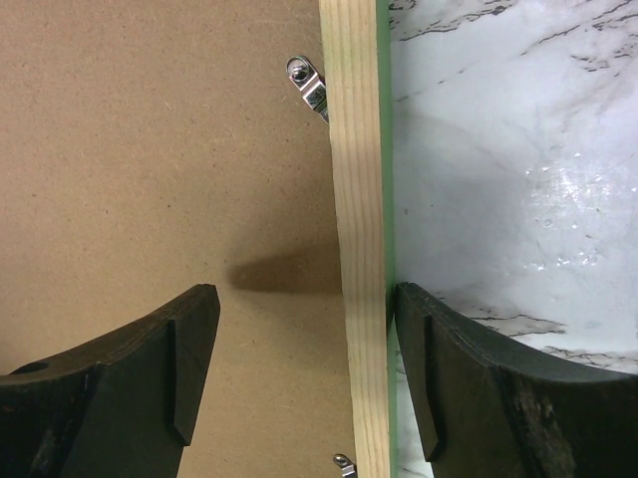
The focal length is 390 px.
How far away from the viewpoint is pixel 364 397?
0.152 meters

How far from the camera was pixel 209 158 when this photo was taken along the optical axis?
0.468 ft

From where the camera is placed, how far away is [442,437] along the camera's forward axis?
97mm

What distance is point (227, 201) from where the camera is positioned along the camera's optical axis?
0.485ft

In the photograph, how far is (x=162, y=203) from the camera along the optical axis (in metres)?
0.156

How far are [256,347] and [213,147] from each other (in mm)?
89

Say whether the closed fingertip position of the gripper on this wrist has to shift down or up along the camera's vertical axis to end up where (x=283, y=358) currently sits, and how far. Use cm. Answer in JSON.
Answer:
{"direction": "down", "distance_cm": 3.3}

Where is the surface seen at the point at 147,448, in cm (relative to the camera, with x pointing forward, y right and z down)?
(8.9, -4.0, 4.8)

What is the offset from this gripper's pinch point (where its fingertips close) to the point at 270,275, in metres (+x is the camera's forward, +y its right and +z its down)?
(0.007, -0.014, -0.006)

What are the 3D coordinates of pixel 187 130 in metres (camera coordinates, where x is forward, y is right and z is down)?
(0.140, -0.048, -0.040)

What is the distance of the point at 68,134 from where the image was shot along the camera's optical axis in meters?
0.156

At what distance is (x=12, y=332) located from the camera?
227mm

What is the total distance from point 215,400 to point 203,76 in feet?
0.507

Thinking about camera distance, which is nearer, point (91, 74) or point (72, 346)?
point (91, 74)

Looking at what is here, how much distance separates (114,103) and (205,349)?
0.317ft

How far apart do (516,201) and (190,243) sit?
12.2 cm

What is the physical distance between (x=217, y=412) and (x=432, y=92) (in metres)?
0.182

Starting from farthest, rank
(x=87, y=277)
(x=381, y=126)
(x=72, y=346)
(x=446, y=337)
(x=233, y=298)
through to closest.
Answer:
(x=72, y=346) > (x=87, y=277) > (x=233, y=298) > (x=381, y=126) > (x=446, y=337)

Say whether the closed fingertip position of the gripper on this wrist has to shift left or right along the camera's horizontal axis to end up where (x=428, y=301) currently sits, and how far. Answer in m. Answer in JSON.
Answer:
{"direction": "right", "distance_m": 0.038}

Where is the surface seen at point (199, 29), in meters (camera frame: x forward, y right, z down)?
(0.125, -0.039, -0.069)

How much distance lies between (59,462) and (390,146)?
11.3cm

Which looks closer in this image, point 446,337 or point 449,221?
point 446,337

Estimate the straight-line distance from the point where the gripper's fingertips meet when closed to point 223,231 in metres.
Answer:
0.040

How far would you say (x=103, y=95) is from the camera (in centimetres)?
14.4

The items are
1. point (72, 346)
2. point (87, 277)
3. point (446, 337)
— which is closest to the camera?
point (446, 337)

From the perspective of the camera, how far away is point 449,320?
10.1 cm

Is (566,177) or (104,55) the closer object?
(566,177)
